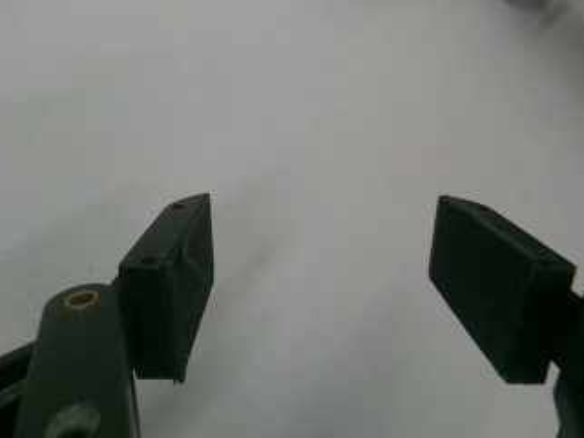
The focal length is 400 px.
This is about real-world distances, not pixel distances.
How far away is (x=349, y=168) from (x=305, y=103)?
4.2 cm

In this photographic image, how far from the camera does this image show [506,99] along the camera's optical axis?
273 millimetres

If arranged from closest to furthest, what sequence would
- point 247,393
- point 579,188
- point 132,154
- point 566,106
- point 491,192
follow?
point 247,393 → point 132,154 → point 491,192 → point 579,188 → point 566,106

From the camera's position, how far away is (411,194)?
208 mm

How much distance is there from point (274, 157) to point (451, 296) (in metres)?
0.111

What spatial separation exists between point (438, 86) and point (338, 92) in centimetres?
7.7

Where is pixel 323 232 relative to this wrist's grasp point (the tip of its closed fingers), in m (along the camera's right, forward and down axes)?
(0.007, 0.068, 0.004)

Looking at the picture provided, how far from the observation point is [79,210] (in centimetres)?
14.6

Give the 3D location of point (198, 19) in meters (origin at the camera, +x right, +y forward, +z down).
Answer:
(-0.049, 0.205, -0.104)

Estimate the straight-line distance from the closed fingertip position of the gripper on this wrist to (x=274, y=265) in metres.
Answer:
0.058

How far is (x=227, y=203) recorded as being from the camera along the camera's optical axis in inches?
6.64

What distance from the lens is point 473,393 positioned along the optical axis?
174 mm

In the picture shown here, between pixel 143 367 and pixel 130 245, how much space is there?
82 millimetres

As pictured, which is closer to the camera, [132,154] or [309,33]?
[132,154]

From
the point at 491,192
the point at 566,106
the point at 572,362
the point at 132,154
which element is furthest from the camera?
the point at 566,106

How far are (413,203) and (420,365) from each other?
80 millimetres

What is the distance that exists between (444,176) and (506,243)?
0.153 meters

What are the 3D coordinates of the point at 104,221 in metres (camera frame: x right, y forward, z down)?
(-0.071, 0.147, 0.001)

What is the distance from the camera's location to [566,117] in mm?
290

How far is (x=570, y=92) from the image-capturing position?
0.306 m

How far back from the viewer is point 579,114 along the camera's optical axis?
0.979 feet

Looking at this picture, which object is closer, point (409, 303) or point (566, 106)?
point (409, 303)

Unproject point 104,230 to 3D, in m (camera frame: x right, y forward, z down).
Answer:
(-0.070, 0.146, 0.004)

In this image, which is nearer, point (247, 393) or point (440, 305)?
point (247, 393)

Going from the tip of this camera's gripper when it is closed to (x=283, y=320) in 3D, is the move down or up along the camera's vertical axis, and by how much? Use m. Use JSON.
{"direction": "down", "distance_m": 0.038}

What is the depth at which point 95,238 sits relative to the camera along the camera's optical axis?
144 mm

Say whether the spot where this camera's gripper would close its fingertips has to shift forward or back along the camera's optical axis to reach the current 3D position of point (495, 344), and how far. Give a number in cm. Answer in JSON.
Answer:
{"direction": "back", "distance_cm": 3.0}
